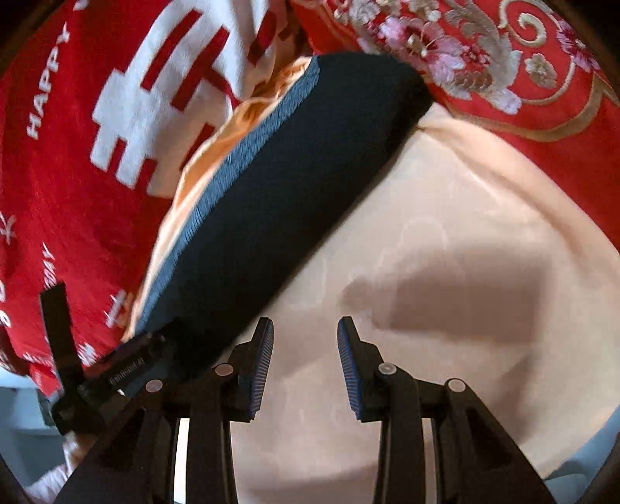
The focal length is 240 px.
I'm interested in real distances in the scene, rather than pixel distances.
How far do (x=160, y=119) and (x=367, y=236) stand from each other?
0.271m

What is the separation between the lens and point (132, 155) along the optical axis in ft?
0.741

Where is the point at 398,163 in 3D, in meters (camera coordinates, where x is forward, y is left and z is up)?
(0.146, -0.068, 0.069)

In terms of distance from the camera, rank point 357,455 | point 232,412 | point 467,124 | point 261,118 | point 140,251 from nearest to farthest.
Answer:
point 232,412 → point 467,124 → point 357,455 → point 261,118 → point 140,251

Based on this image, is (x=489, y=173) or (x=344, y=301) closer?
(x=489, y=173)

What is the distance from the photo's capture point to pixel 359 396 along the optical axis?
6.9cm

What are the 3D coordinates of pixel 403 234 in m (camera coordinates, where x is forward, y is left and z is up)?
(0.138, -0.063, 0.018)

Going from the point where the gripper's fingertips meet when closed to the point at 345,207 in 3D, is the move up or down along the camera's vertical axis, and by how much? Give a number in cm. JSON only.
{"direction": "up", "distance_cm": 7.7}

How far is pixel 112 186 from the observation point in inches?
9.41

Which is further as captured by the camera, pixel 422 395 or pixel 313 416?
pixel 313 416

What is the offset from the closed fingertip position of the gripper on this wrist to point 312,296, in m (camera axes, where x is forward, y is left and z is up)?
(0.040, -0.007, 0.014)

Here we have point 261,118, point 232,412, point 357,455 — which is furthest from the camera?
point 261,118

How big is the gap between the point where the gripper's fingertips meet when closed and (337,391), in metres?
0.059

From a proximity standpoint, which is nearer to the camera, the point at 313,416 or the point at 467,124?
the point at 467,124

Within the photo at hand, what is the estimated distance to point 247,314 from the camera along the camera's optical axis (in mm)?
198

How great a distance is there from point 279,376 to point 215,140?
0.274 m

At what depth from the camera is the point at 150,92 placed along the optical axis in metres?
0.181

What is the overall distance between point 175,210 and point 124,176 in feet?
0.319

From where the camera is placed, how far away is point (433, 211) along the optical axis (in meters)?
0.128

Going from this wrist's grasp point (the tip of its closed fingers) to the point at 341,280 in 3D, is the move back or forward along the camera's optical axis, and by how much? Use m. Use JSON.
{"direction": "forward", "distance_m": 0.029}

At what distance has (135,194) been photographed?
0.880 ft

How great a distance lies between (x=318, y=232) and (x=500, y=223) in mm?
126

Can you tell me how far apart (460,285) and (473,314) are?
19 millimetres

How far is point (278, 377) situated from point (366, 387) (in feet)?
0.395

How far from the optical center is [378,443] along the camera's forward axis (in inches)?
4.88

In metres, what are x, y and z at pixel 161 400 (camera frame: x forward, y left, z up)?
(0.062, 0.048, -0.047)

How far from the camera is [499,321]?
0.096 meters
